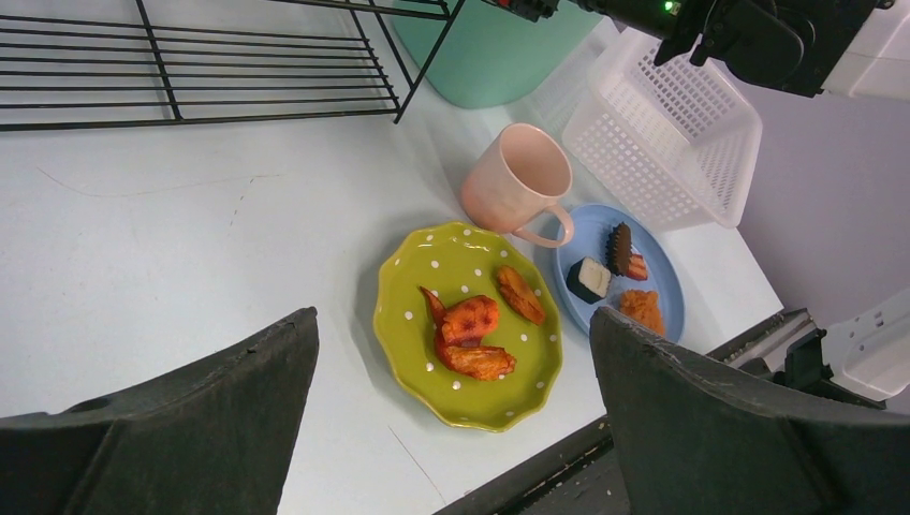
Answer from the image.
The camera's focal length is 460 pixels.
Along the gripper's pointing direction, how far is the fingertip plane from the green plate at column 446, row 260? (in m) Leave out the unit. 0.205
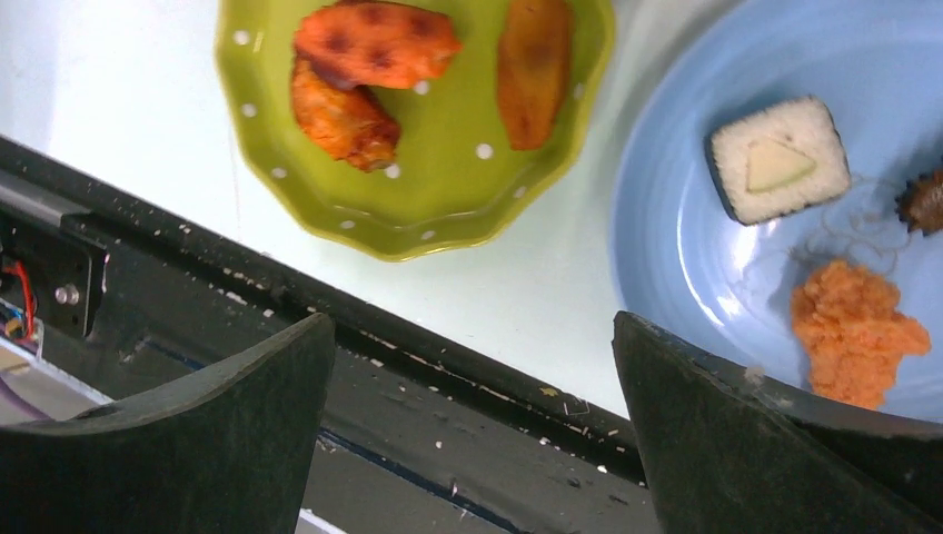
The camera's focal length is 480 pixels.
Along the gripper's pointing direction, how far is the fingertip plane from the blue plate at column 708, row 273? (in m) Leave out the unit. 0.052
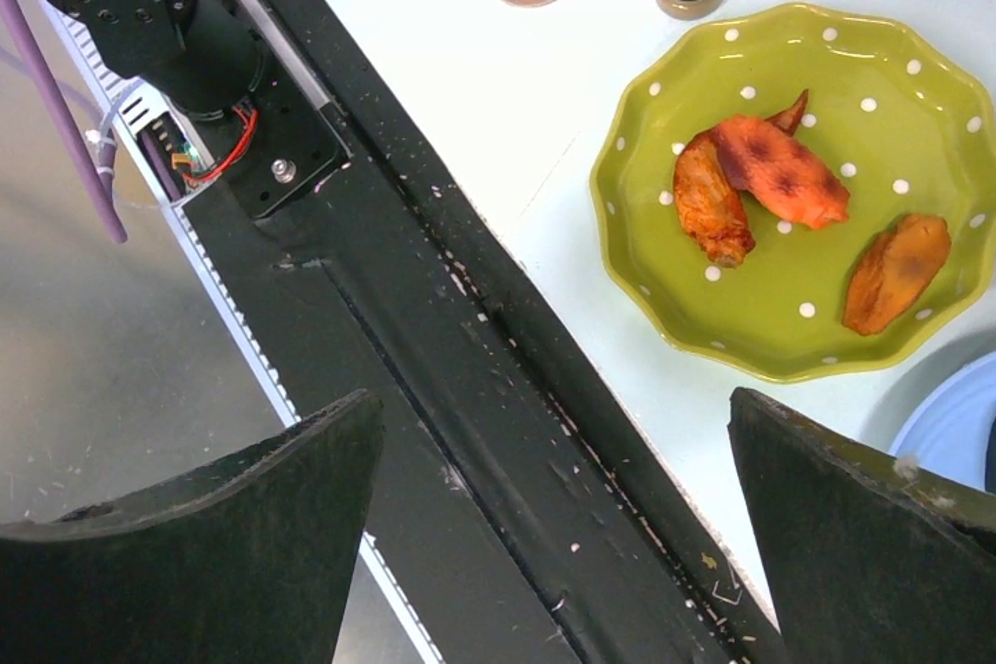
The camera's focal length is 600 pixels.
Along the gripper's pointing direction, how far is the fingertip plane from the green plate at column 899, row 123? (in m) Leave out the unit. 0.190
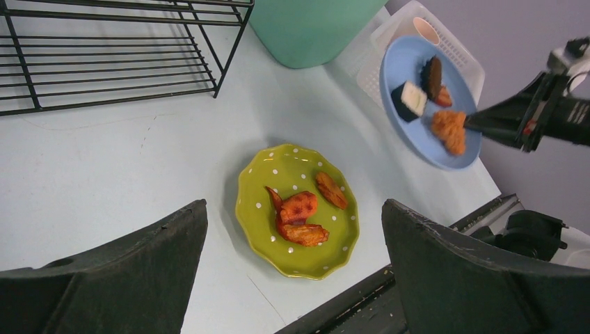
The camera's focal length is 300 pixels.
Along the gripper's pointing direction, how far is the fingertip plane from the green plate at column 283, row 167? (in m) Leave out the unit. 0.209
